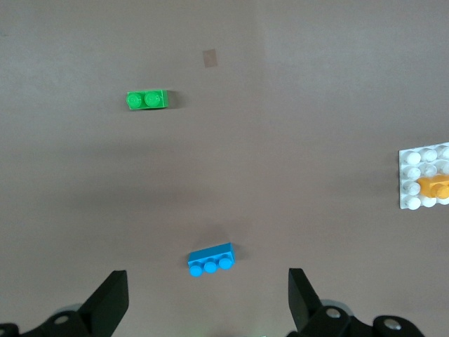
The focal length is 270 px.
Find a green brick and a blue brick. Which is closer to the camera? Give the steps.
Green brick: at (151, 98), depth ≈ 46.6 cm
Blue brick: at (211, 259), depth ≈ 56.8 cm
Compare the depths: 46.6 < 56.8
Closer: green brick
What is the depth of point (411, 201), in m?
0.55
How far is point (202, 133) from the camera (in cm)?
53.1
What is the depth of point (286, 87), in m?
0.51
